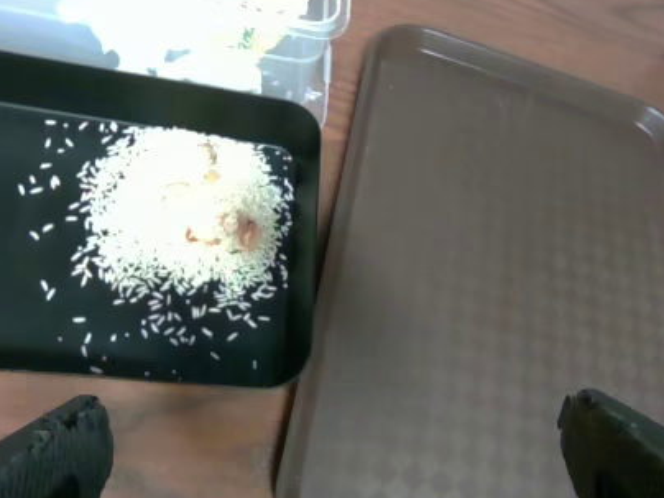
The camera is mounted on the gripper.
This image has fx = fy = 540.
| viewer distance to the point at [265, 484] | 0.295m |
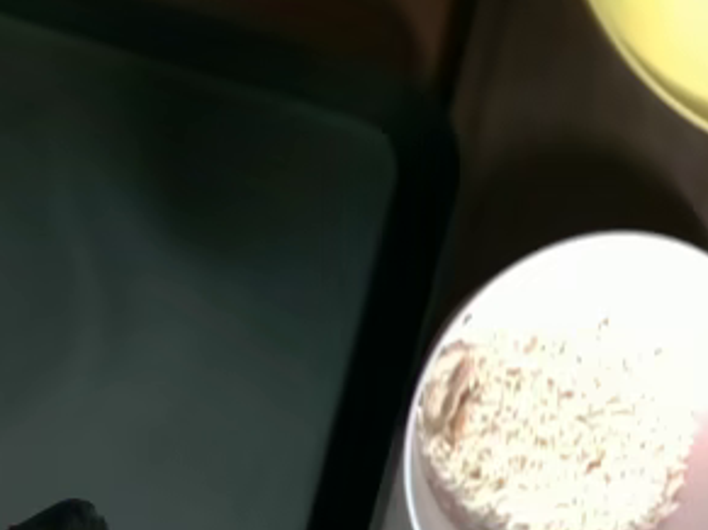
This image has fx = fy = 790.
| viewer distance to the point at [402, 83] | 0.228m |
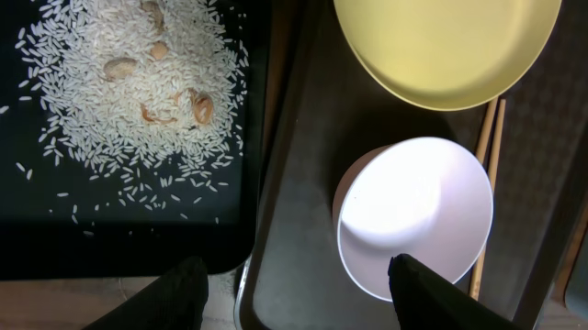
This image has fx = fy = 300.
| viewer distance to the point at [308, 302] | 0.251m |
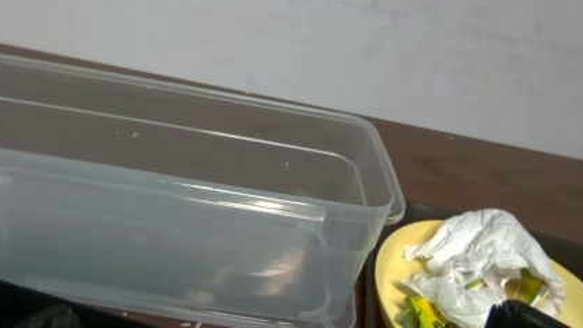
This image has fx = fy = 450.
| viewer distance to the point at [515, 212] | 0.478m |
